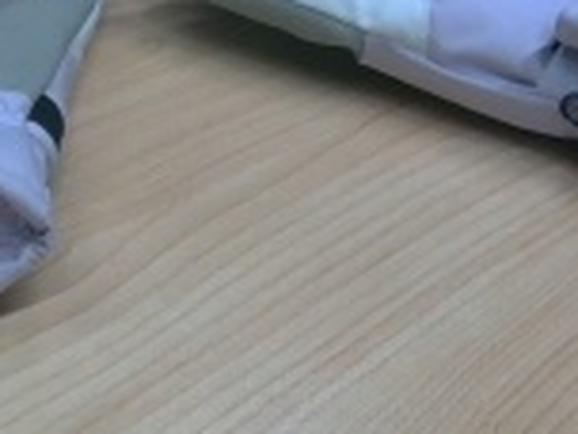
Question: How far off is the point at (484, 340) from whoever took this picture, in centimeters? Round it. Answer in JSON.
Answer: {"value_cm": 20}

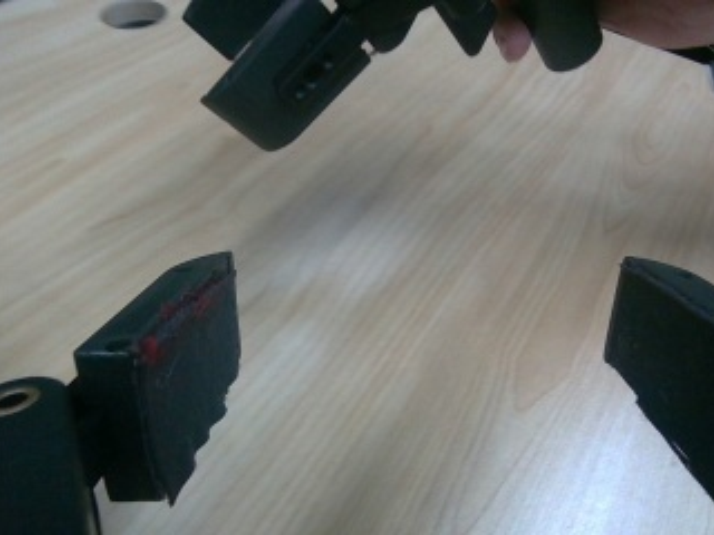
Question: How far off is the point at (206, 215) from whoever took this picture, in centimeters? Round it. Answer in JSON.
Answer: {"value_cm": 27}

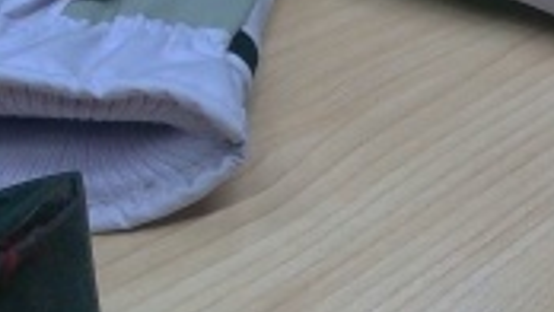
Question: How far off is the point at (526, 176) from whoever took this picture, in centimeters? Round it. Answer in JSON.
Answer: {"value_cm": 20}

